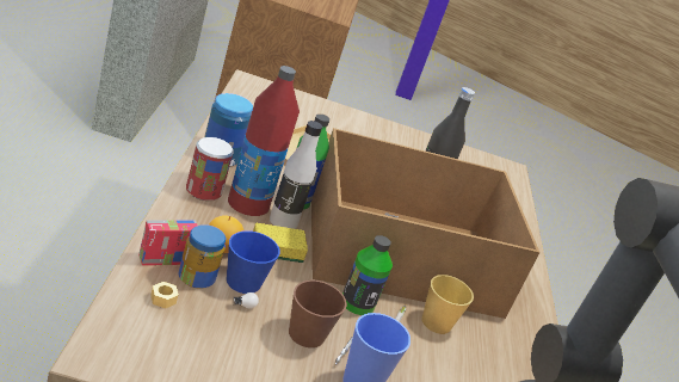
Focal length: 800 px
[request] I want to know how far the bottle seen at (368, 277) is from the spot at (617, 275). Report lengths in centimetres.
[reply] roughly 44 cm
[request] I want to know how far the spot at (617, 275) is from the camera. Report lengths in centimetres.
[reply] roughly 118 cm
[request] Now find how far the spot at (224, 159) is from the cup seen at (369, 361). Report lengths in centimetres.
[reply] roughly 54 cm
